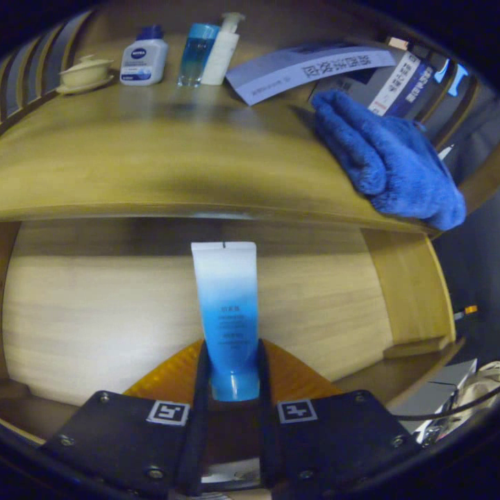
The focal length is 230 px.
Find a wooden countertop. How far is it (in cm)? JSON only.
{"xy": [147, 166], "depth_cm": 12.8}
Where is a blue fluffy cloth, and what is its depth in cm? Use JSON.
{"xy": [390, 163], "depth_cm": 13.1}
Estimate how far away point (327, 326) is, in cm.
22.5
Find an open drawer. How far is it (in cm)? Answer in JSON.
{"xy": [92, 312], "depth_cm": 16.9}
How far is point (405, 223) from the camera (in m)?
0.176
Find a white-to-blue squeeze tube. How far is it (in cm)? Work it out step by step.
Location: (226, 306)
Opposite edges: (201, 322), (258, 321)
Size in the image = √((258 − 201)² + (322 − 321)²) = 57 px
Physical size ≈ 3.3 cm
Distance from the camera = focal length × physical size / size in the image = 230 × 3.3 / 57 = 13.3 cm
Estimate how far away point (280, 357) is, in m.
0.120
